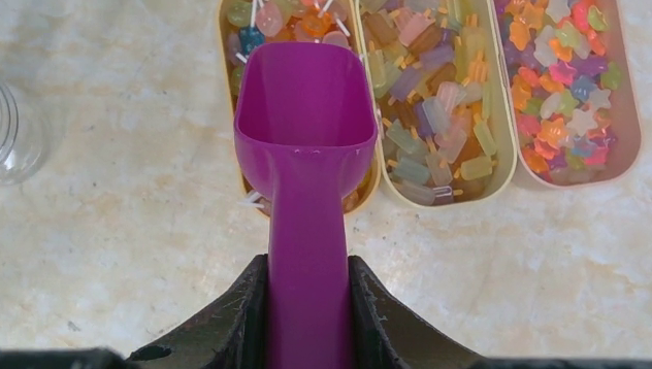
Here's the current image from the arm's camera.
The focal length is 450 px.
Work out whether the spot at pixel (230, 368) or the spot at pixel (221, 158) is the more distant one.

spot at pixel (221, 158)

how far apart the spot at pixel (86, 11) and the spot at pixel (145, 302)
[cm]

23.9

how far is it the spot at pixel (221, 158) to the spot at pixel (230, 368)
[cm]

30.7

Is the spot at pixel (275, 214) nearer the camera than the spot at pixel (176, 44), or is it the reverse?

spot at pixel (275, 214)

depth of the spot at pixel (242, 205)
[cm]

35.7

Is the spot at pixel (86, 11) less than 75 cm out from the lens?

Yes.

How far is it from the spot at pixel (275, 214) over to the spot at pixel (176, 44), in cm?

28.0

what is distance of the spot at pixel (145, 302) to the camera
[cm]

34.6

